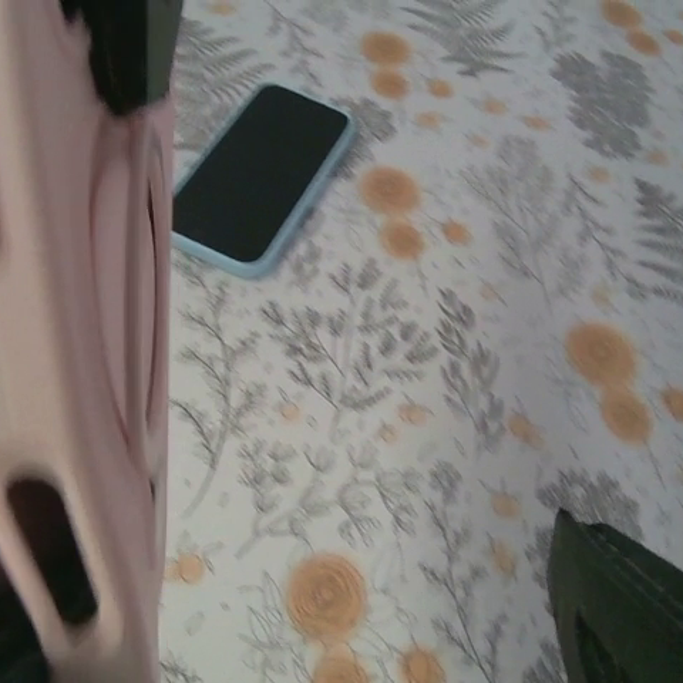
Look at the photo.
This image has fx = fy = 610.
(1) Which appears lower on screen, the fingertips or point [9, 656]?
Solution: point [9, 656]
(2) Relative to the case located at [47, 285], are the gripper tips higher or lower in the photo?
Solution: lower
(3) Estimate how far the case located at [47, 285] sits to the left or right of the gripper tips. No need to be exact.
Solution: left by 0.03m
